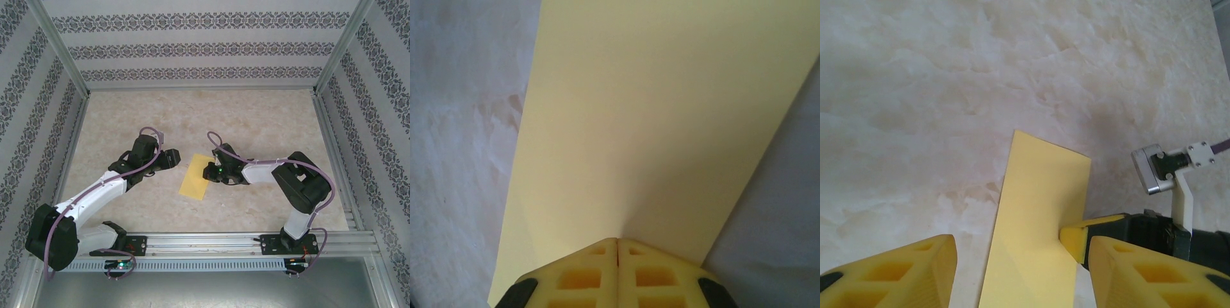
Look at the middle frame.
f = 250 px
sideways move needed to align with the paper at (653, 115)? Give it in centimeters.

right by 1.1

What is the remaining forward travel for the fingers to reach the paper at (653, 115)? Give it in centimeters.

0.8

